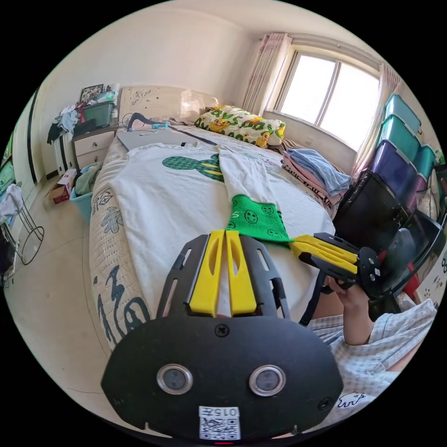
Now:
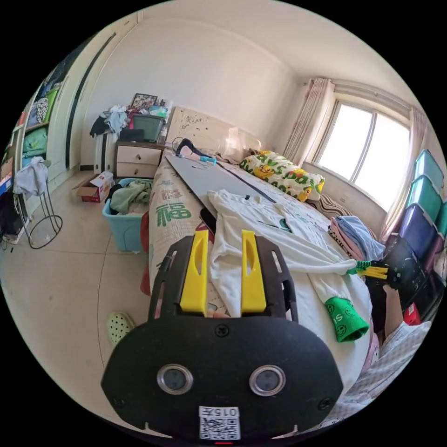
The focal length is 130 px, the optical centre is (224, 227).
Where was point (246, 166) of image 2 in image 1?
[201, 124]
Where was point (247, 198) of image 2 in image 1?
[182, 144]
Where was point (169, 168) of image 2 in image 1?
[117, 142]
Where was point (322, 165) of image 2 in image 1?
[284, 112]
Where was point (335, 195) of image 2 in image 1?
[300, 139]
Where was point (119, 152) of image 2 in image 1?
[77, 146]
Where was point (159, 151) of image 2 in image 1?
[112, 132]
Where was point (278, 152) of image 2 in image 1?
[235, 105]
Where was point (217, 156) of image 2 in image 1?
[171, 120]
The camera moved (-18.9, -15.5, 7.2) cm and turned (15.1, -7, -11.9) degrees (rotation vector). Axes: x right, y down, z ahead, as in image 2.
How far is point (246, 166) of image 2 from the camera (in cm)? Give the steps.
In image 1: (201, 124)
Lens distortion: too large to triangulate
Depth by eye: about 189.2 cm
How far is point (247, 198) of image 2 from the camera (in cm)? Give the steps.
In image 1: (182, 144)
Lens distortion: too large to triangulate
Depth by eye: about 67.7 cm
